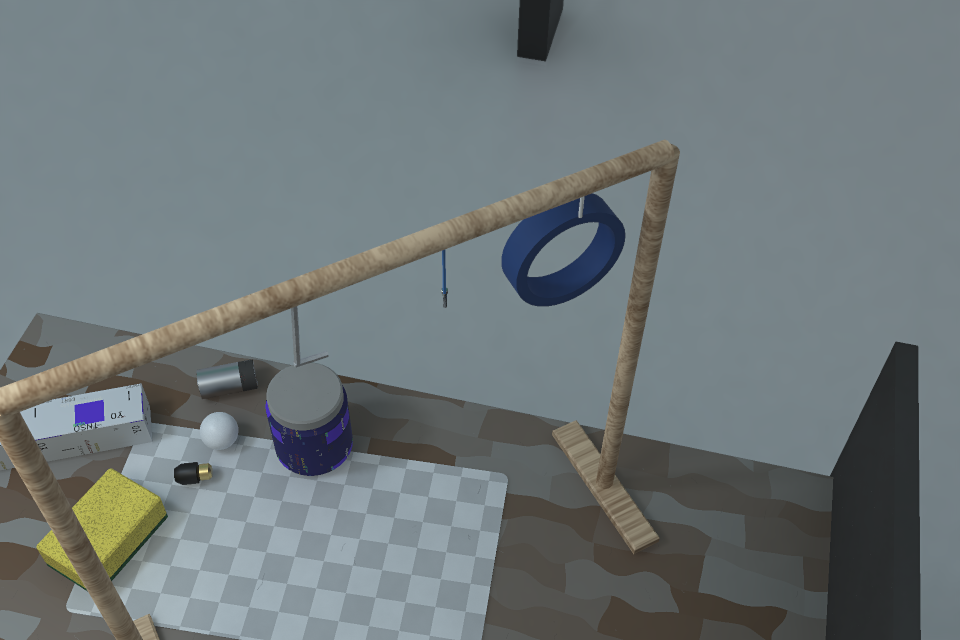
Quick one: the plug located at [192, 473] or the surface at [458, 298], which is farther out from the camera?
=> the surface at [458, 298]
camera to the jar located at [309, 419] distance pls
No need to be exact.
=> 109 cm
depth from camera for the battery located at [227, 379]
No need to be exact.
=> 121 cm
